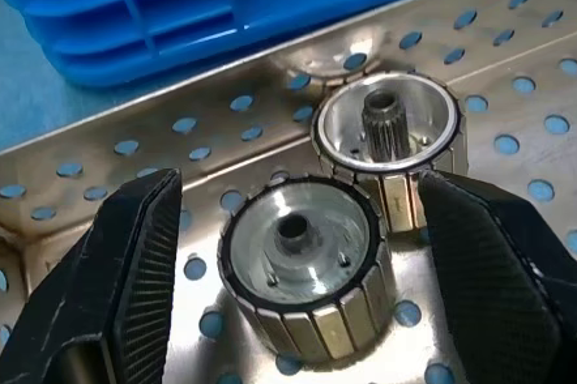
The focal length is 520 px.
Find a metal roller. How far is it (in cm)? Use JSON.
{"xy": [303, 256], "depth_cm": 10.2}
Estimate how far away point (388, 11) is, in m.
0.115
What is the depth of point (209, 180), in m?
0.143
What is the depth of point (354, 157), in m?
0.120
